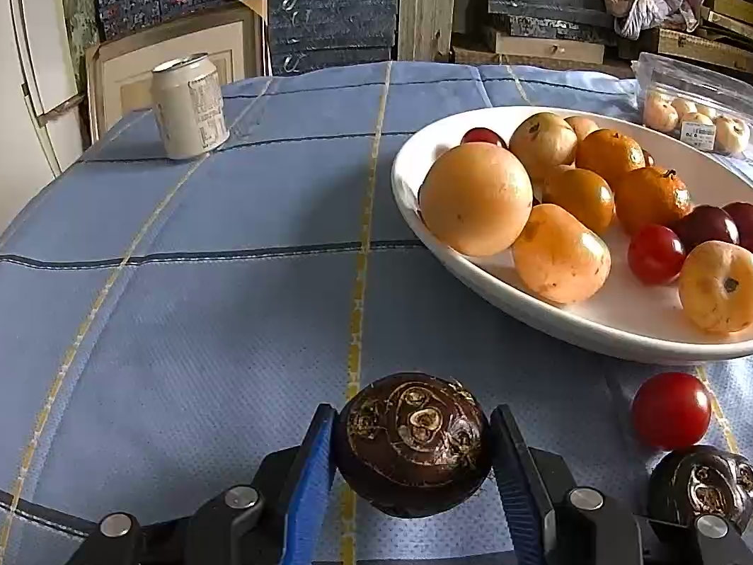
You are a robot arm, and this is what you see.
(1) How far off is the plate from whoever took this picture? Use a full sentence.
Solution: The estimated depth of the plate from the camera is 7.2 in.
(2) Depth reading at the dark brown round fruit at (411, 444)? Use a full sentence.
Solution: The scene depth at the dark brown round fruit at (411, 444) is 4.0 in.
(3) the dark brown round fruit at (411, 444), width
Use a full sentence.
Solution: The real-world width of the dark brown round fruit at (411, 444) is close to 1.6 in.
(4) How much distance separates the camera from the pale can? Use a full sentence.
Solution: The estimated depth of the pale can from the camera is 11.5 in.
